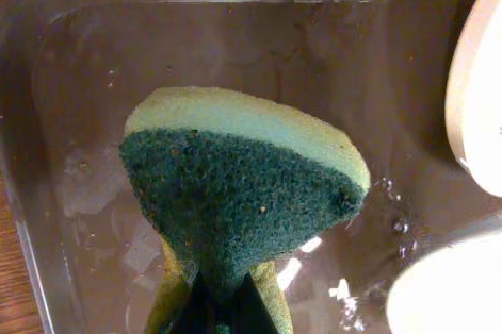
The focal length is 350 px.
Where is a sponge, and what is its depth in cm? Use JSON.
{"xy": [251, 177], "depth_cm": 7.5}
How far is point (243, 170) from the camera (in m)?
0.074
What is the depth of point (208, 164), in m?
0.073
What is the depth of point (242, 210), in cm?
7.7
